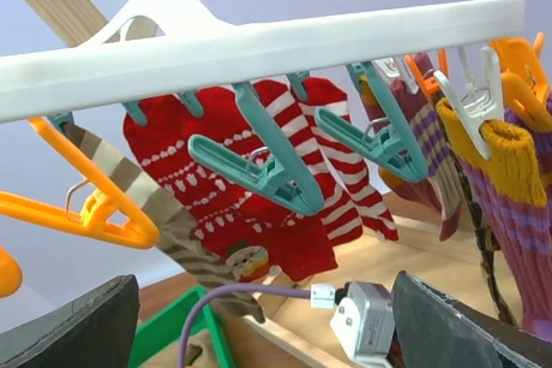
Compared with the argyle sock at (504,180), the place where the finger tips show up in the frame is lower.
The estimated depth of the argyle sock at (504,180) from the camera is 23.3 cm.
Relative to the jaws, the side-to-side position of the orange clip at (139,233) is 7.2 cm to the left.
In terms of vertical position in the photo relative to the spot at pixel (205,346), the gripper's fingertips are further up.
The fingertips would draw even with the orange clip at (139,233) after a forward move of 8.6 cm.
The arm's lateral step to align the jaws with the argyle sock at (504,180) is 11.9 cm to the right.
